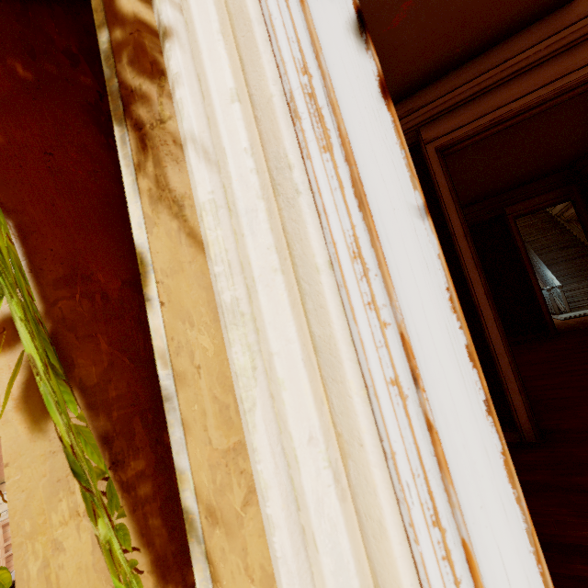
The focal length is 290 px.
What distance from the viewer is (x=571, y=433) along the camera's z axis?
2.82 m

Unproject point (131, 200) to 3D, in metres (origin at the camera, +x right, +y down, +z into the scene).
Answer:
(-0.37, -0.21, 0.66)

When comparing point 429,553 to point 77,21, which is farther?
point 77,21

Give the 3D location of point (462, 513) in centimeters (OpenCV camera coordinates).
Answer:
(26, 34, 46)

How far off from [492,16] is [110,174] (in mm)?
3580

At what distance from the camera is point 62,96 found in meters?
0.93

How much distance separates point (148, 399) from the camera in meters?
0.84

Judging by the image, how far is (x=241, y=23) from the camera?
0.66 m

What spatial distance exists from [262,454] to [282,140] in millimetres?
602

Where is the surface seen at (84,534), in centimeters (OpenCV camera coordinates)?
(-51, 58, 71)

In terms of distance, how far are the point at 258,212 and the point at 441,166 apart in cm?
340

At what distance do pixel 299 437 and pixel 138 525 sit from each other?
628 millimetres

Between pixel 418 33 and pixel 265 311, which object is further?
pixel 418 33

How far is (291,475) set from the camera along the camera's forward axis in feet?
1.64

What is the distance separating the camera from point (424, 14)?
245 centimetres

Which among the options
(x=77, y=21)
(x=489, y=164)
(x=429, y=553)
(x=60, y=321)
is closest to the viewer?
(x=429, y=553)

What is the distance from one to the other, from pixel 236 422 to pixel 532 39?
422 centimetres

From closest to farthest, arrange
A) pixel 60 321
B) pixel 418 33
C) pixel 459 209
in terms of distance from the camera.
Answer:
pixel 60 321 < pixel 418 33 < pixel 459 209

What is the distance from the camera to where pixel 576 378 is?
4.16 m

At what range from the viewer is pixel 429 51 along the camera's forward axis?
2.83 meters

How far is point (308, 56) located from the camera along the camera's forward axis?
1.89ft

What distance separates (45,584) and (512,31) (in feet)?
15.4

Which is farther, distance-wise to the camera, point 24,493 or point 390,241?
point 24,493
